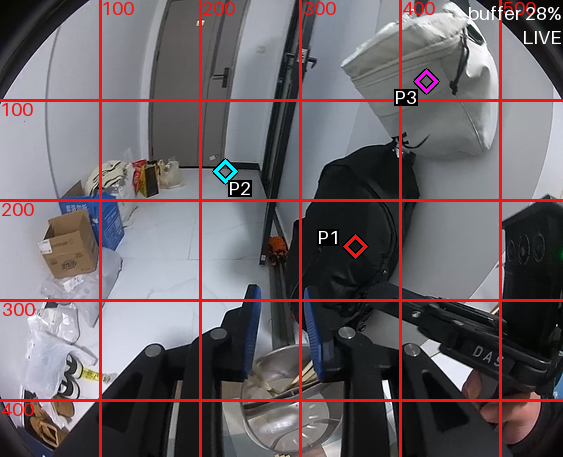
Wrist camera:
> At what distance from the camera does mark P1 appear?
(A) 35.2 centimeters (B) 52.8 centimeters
A
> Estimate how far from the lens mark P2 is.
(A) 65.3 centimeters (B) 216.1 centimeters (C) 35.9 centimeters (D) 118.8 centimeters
B
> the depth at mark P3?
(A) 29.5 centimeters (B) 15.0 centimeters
B
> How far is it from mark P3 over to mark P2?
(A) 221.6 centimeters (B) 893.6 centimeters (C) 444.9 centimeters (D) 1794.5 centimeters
A
